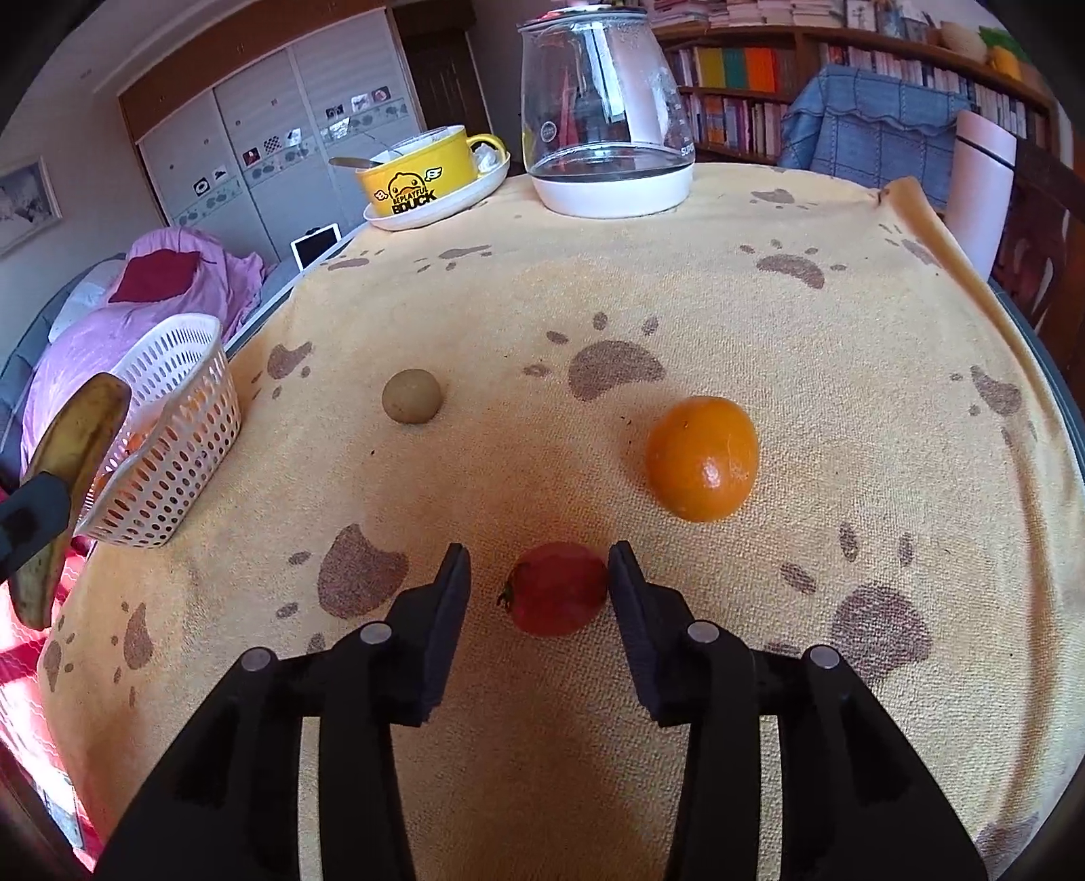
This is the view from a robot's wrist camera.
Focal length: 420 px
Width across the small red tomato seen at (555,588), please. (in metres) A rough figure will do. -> 0.03 metres
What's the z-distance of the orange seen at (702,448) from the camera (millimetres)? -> 116 millimetres
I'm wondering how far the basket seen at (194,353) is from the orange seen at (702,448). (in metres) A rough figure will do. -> 0.34 metres
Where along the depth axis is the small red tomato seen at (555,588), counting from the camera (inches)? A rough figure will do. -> 4 inches
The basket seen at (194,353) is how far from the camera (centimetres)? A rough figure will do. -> 23 centimetres
